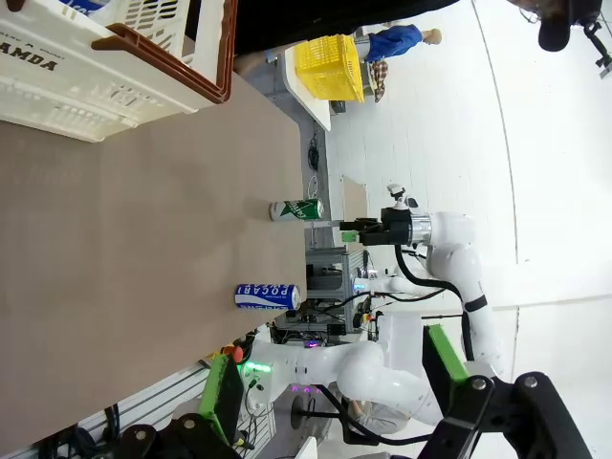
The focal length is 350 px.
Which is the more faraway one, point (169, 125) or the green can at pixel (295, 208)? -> the green can at pixel (295, 208)
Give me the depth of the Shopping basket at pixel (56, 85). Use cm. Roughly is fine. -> 22 cm
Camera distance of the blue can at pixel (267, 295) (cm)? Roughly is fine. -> 68 cm
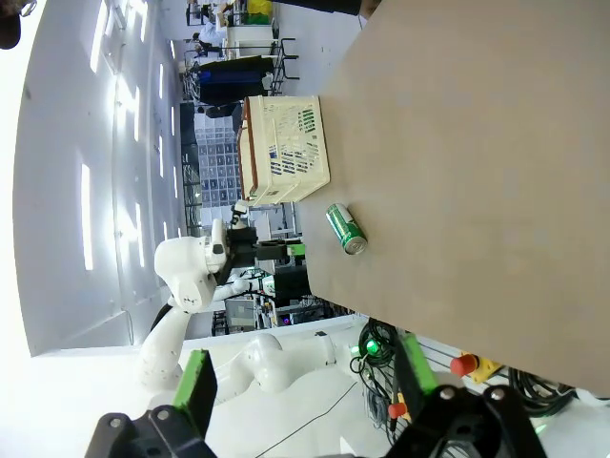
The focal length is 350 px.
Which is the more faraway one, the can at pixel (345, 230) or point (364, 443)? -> point (364, 443)
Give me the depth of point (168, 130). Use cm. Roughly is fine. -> 535 cm
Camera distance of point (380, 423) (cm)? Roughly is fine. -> 102 cm
